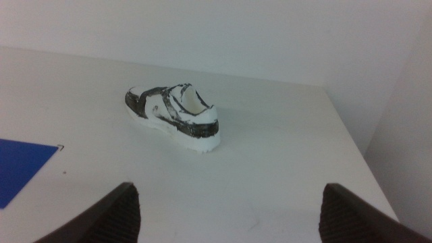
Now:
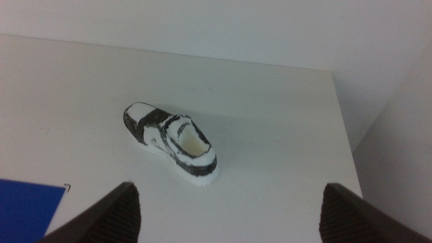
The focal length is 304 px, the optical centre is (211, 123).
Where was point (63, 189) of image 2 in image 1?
[56, 148]
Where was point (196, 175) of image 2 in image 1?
[198, 137]
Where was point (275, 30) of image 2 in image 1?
[271, 43]
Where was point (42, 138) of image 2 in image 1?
[41, 114]
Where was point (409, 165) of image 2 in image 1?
[413, 171]
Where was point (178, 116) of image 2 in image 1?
[181, 84]
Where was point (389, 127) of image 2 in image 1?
[387, 143]
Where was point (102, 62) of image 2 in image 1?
[108, 70]
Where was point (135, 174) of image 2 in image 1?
[133, 142]
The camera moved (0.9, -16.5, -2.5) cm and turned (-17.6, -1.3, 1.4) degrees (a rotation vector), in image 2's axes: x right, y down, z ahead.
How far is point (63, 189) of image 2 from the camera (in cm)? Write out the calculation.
In image 1: (56, 148)
Lens distortion: small
Without the rotation = (56, 148) rotated by (17.6, 1.3, -1.4) degrees = (61, 57)
Disparity in y = 57 - 189 = -132 px
Pixels from centre = 57 - 123 = -66 px
Depth = (focal length * move down - pixels from centre * move ahead) / disparity = (304 * (-16.5) - (-66) * (-2.5)) / (-132) = (-5016 - 165) / (-132) = -5181 / (-132) = 39.2 cm
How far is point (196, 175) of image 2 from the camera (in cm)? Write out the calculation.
In image 1: (198, 137)
Lens distortion: small
Without the rotation = (198, 137) rotated by (17.6, 1.3, -1.4) degrees = (204, 42)
Disparity in y = 42 - 175 = -133 px
Pixels from centre = 42 - 123 = -81 px
Depth = (focal length * move down - pixels from centre * move ahead) / disparity = (304 * (-16.5) - (-81) * (-2.5)) / (-133) = (-5016 - 202.5) / (-133) = -5218.5 / (-133) = 39.2 cm
